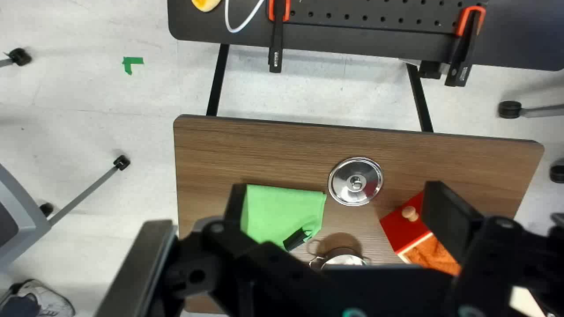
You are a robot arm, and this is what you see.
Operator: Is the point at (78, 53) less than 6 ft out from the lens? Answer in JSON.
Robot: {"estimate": true}
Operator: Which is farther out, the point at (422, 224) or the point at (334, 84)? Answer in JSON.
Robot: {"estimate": "point at (334, 84)"}
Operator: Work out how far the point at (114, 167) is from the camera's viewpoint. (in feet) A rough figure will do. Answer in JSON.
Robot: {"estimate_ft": 4}
